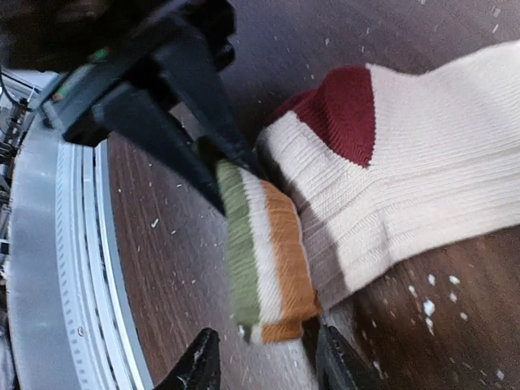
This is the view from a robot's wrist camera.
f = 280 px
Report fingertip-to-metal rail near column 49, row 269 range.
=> 34.6 centimetres, roughly.
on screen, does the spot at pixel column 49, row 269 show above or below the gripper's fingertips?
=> The spot at pixel column 49, row 269 appears above the gripper's fingertips in the picture.
